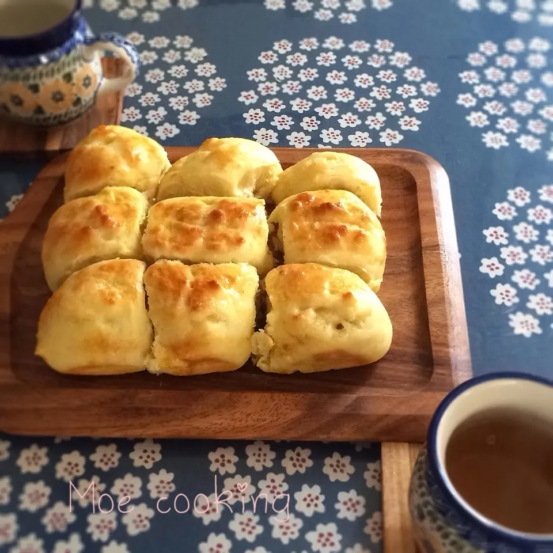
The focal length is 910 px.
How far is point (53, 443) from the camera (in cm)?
45.3
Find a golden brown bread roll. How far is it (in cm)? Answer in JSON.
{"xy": [319, 321], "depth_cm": 44.0}
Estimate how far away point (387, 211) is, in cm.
52.7
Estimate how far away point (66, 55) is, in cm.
53.6
